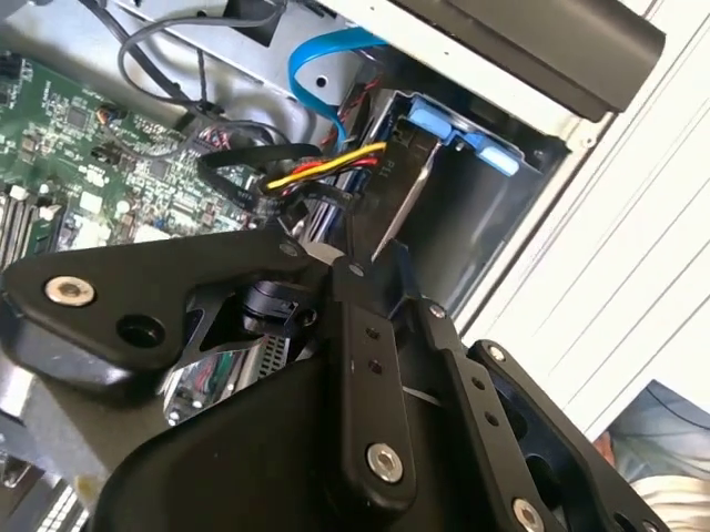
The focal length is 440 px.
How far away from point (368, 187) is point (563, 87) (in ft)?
0.259

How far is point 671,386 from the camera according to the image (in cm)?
55.4

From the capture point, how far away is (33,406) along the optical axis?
6.5 centimetres

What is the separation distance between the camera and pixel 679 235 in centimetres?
36.8

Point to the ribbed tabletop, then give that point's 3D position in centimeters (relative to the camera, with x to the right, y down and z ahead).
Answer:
[621, 267], at (23.3, 0.2, 37.8)

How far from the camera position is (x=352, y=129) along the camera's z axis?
0.207 meters

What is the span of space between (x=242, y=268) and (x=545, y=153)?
132 mm

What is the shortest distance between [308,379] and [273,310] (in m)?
0.029

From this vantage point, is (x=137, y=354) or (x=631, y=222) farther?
(x=631, y=222)

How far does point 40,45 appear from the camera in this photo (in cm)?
28.3

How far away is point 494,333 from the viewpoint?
399 mm

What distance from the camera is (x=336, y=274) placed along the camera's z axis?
0.116m

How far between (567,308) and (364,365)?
0.364 meters

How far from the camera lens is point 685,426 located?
0.724 metres

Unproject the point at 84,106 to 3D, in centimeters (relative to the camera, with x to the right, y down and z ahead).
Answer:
(-17.9, -10.5, 28.9)

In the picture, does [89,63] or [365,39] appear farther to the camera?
[89,63]

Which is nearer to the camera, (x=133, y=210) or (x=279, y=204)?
(x=279, y=204)

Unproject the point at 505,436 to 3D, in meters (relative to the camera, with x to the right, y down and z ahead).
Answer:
(0.027, 0.031, 0.079)
